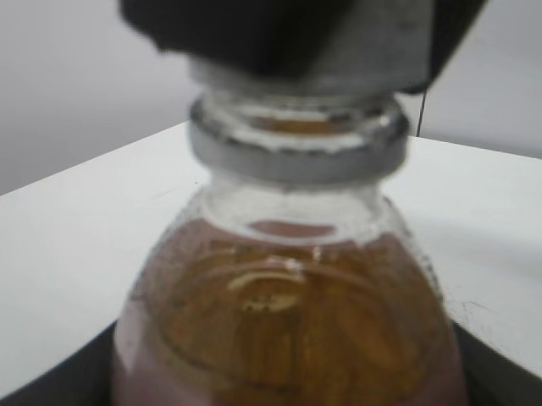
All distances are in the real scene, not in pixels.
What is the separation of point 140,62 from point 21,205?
0.352 meters

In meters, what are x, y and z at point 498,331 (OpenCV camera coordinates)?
(0.144, 0.090, 0.266)

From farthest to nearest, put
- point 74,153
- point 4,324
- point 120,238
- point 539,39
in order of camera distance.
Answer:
point 74,153 → point 539,39 → point 120,238 → point 4,324

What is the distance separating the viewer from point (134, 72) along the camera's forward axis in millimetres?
674

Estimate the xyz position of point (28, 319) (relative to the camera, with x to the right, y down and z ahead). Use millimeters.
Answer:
(-157, 84, 271)

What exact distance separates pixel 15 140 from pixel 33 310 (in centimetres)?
37.6

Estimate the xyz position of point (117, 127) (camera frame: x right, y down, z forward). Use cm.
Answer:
(-25.0, -10.1, 68.1)

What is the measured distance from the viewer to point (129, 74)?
0.668m

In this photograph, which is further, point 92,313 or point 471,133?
point 471,133

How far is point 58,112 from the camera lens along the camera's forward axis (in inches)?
23.71

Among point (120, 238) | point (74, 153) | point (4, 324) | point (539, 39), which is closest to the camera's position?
point (4, 324)

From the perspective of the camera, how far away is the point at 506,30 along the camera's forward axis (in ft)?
1.602

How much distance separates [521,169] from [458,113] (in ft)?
0.364

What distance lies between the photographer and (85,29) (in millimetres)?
596

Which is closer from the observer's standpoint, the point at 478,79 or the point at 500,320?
the point at 500,320

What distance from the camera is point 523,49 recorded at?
0.487m

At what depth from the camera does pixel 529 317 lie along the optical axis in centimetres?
27.8

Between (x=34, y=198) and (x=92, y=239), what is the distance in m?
0.112

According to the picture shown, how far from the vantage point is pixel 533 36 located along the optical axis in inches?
18.76

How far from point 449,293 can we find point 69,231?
12.30 inches

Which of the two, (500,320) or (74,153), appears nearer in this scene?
(500,320)

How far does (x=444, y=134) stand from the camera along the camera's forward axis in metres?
0.578
